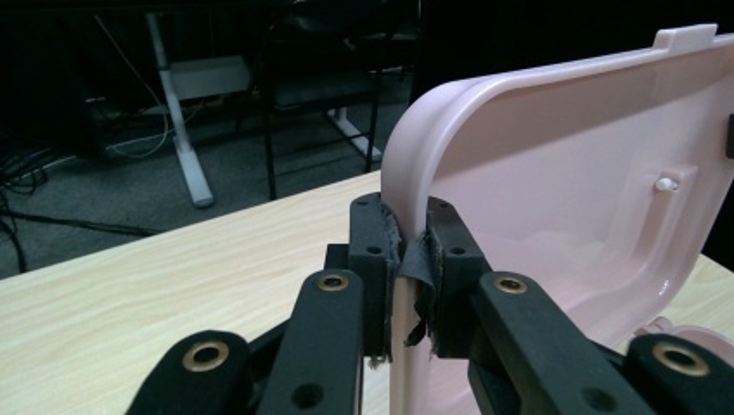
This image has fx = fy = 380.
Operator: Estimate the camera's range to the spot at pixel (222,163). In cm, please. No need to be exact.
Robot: 163 cm
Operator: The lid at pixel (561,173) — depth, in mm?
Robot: 183 mm
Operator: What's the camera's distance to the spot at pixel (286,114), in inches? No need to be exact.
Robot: 48 in
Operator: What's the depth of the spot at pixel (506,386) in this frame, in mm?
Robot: 68 mm
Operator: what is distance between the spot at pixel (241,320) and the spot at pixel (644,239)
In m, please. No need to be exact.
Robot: 0.33 m
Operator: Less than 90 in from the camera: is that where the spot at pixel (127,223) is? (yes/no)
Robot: yes
